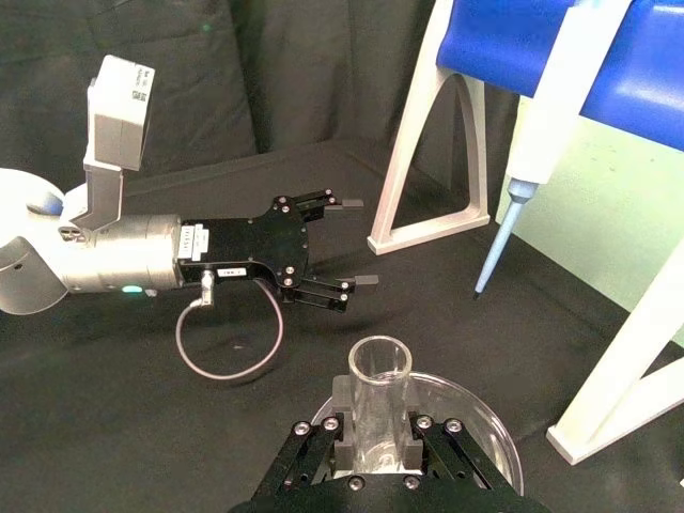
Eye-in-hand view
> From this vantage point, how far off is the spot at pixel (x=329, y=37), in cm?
67.3 centimeters
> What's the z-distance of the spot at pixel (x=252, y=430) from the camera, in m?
0.323 meters
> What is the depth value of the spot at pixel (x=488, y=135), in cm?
79.1 centimeters
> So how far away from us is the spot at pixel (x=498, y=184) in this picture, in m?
0.841 meters
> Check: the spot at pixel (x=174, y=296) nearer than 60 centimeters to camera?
yes
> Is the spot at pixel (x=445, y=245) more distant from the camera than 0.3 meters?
yes
